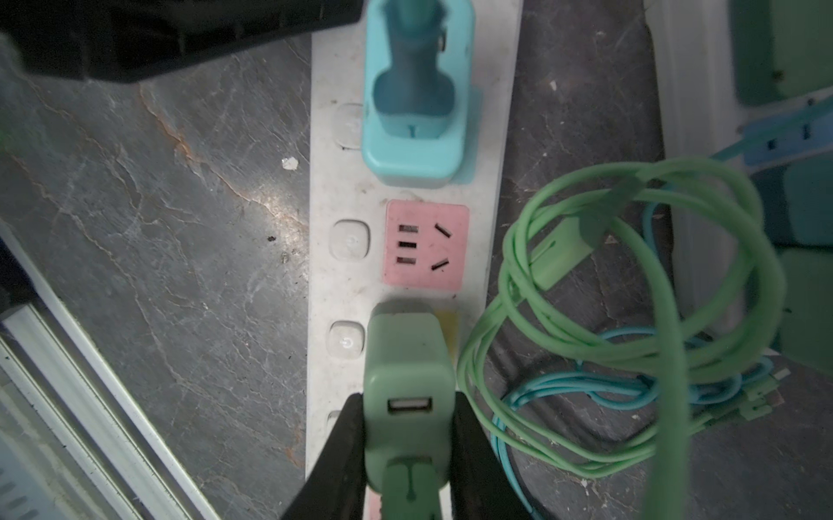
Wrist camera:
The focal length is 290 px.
Q: How wide should I open the fingers to get around the free pink socket?
A: 1.3 inches
Q: How far is the free pink socket from me, looking through this camera?
A: 4.7 inches
